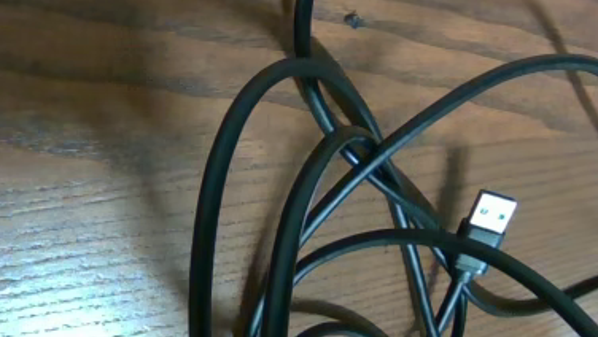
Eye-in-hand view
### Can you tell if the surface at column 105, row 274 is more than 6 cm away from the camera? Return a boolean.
True

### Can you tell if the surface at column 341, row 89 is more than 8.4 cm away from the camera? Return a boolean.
True

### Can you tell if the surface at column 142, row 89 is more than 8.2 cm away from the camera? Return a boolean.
True

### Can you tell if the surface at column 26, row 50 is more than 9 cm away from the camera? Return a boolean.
True

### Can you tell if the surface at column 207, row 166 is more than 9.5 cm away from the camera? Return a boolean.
True

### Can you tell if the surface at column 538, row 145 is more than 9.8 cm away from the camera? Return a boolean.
True

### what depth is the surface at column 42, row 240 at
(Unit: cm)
12.5 cm, roughly.

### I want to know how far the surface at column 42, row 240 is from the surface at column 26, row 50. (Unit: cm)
~4.6 cm

